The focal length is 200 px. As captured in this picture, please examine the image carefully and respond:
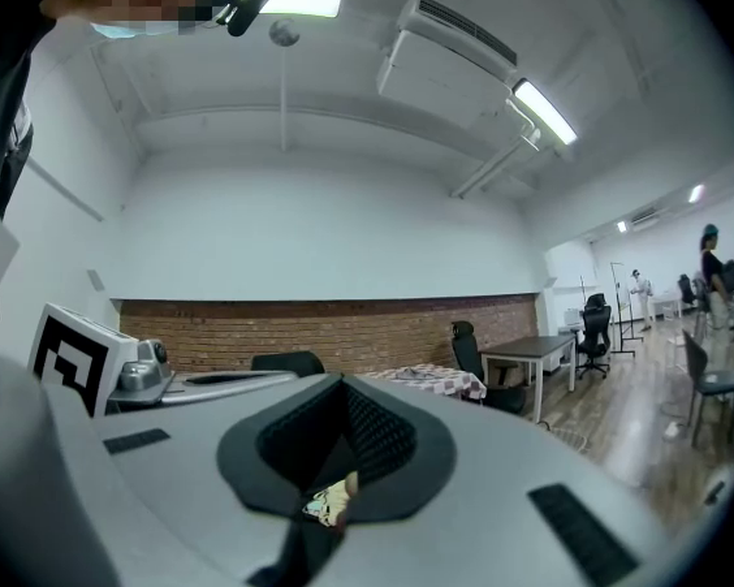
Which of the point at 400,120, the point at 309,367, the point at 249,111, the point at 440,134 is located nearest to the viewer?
the point at 309,367

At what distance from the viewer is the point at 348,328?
1760 mm

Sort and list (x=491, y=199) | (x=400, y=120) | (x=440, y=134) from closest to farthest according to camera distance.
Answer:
1. (x=400, y=120)
2. (x=440, y=134)
3. (x=491, y=199)

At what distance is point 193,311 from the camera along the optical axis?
4.250 ft

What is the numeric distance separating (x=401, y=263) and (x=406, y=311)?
49.0 cm

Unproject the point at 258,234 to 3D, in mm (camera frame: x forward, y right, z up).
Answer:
(1465, -914, 496)

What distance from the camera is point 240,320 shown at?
1.439 m

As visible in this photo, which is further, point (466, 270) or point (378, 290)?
point (466, 270)

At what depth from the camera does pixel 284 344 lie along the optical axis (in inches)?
60.87

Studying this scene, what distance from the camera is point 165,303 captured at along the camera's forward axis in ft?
3.941

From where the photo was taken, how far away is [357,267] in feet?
5.693

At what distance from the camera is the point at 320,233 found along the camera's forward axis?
1661mm

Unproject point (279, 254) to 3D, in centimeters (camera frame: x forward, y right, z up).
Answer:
(150.9, -72.8, 32.4)

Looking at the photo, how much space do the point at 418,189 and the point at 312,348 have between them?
2099 mm

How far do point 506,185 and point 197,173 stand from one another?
13.555 ft

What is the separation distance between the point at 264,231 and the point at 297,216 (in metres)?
0.317

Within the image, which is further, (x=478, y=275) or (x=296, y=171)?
(x=478, y=275)

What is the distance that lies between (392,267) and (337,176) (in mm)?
1096

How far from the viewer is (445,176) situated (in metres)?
2.388

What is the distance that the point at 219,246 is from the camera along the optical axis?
1335mm

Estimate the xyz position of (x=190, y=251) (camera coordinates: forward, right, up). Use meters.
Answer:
(1.238, -1.459, 0.338)

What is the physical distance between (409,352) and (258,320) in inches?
56.95

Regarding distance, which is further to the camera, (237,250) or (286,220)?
(286,220)
